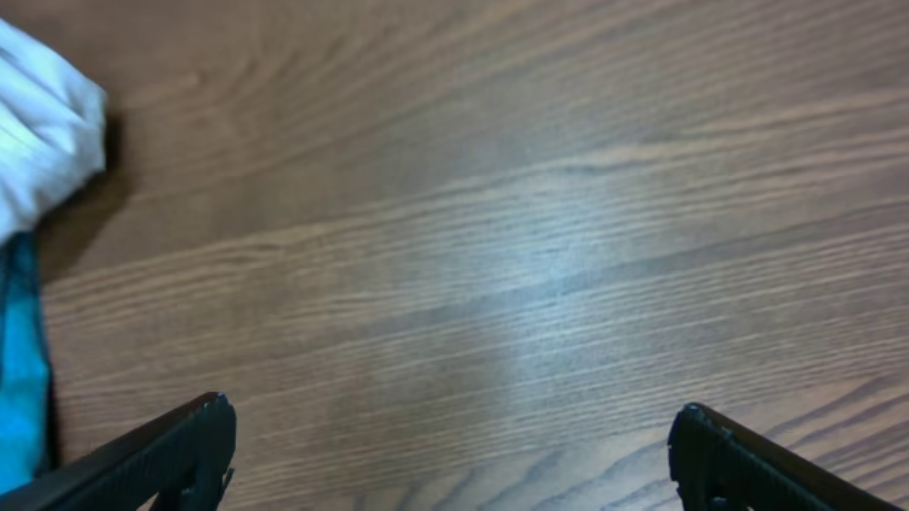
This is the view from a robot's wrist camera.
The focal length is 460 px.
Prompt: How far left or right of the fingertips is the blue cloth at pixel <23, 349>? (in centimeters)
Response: 25.3 centimeters left

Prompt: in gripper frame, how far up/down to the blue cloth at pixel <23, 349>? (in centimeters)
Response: 9.5 centimeters down

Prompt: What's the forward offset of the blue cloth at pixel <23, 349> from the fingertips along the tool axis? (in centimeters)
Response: 14.5 centimeters

